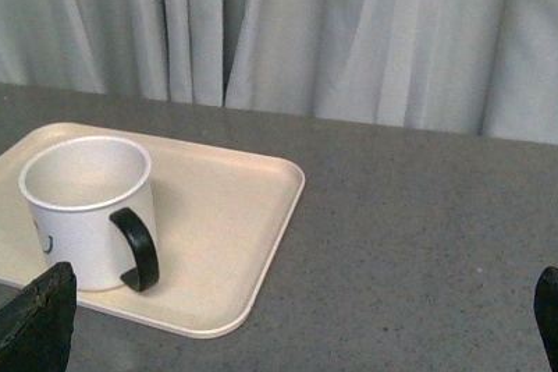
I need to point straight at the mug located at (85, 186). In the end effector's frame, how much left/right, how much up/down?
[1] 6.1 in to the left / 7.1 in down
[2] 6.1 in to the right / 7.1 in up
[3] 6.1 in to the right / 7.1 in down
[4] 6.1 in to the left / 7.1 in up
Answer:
[1]
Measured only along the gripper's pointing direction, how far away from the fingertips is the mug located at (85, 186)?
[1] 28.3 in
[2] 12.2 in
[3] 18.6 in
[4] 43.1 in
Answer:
[2]
